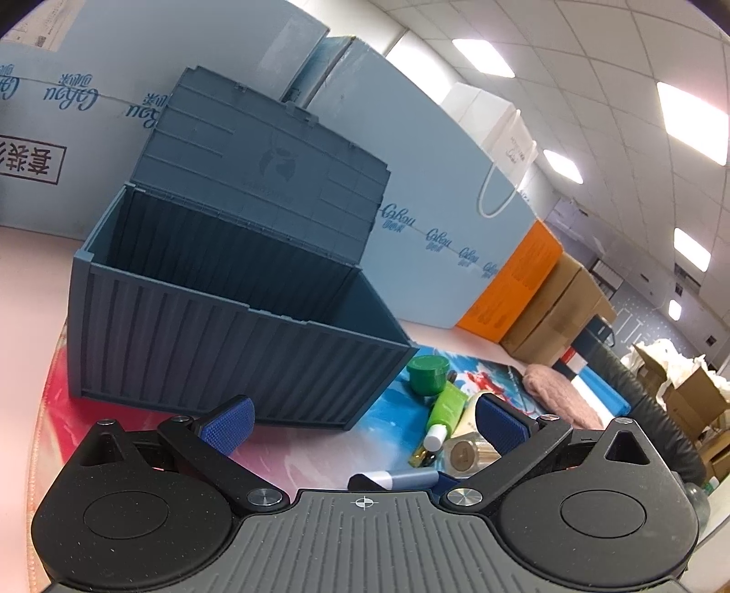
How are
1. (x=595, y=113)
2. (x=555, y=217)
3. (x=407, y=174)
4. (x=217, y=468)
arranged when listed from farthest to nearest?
(x=555, y=217) → (x=595, y=113) → (x=407, y=174) → (x=217, y=468)

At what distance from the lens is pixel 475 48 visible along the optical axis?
8.532 feet

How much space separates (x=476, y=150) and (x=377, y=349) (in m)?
0.306

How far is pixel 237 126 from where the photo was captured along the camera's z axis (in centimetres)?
20.5

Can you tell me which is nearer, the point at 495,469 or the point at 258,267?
the point at 495,469

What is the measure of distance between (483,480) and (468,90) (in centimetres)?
50.8

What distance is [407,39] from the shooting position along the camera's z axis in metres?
3.057

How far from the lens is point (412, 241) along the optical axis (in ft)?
1.392

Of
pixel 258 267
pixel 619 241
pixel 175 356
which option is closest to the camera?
pixel 175 356

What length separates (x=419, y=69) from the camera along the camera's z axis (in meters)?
3.367

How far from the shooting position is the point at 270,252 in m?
0.253

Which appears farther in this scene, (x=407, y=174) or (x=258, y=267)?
(x=407, y=174)

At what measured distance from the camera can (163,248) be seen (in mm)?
210

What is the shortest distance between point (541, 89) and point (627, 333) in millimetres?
4780

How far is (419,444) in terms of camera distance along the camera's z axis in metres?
0.296

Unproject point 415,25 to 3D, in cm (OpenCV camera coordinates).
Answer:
(56.1, -327.9, 278.3)

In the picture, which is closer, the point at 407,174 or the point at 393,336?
the point at 393,336

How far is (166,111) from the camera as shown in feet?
0.561

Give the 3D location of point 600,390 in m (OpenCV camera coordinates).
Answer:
(0.982, 0.314, 1.160)

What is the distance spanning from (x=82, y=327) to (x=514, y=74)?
396.3cm

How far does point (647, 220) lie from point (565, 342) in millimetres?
4199

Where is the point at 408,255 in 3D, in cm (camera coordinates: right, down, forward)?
(5.4, -7.8, 43.6)

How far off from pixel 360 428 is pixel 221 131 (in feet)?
0.832
